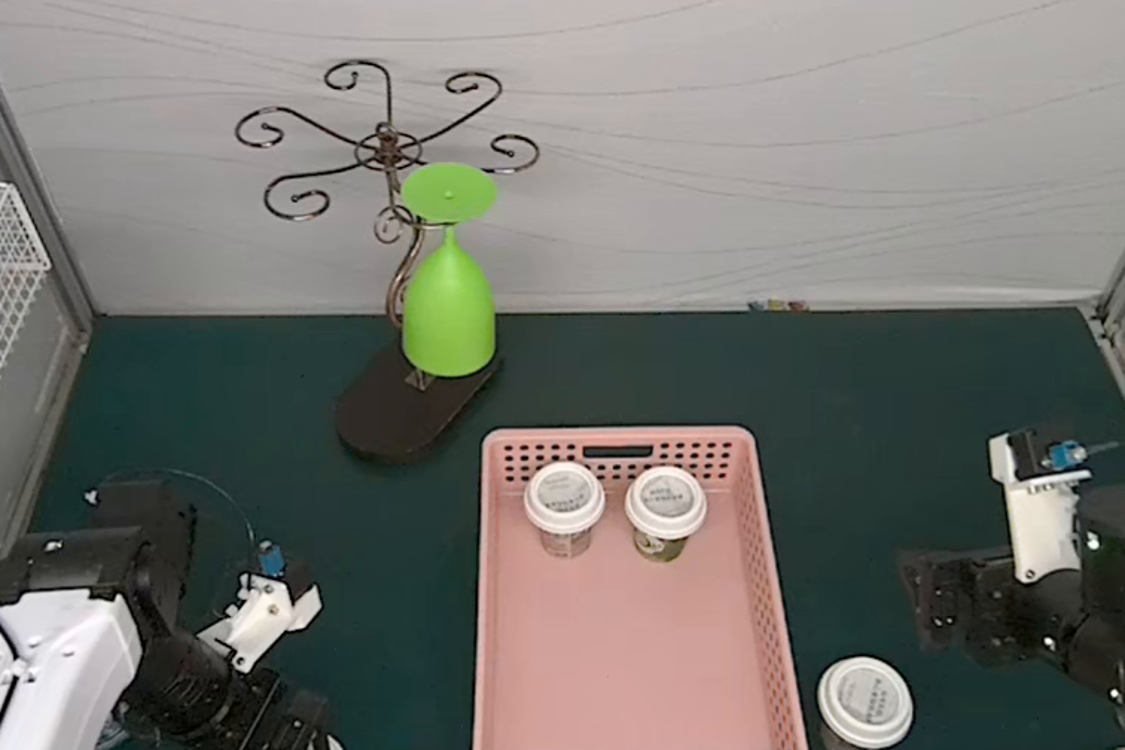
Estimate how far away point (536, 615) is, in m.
0.98
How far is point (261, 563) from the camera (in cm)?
75.9
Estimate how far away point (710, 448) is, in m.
1.04
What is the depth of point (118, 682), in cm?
55.9
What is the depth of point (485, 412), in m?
1.15
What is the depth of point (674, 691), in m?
0.94
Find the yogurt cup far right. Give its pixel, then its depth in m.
(665, 503), 0.997 m
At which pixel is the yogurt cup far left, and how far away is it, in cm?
(566, 499), 99.2 cm
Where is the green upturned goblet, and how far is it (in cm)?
(451, 341), 93.1 cm
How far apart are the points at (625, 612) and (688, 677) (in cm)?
8.5
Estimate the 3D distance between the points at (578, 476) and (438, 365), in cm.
16.8
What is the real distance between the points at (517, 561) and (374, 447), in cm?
19.6
